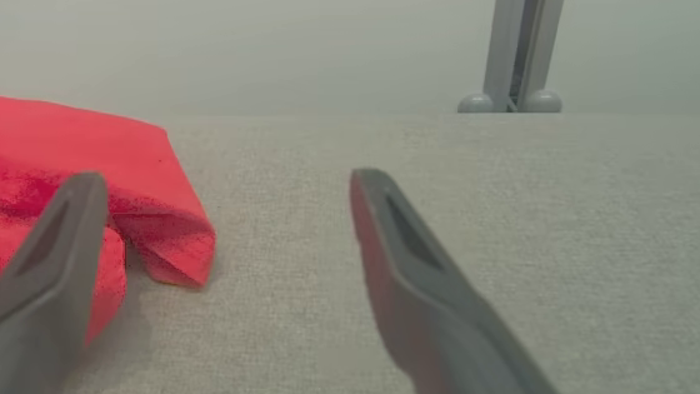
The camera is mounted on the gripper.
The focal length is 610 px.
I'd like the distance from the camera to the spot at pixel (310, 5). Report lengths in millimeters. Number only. 699
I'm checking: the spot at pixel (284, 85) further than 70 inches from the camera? No
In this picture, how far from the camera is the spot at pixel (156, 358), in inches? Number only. 10.6
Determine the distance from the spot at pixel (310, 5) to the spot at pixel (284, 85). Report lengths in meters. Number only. 0.110
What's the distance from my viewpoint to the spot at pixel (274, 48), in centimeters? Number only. 73.0
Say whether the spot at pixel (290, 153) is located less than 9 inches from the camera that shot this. No
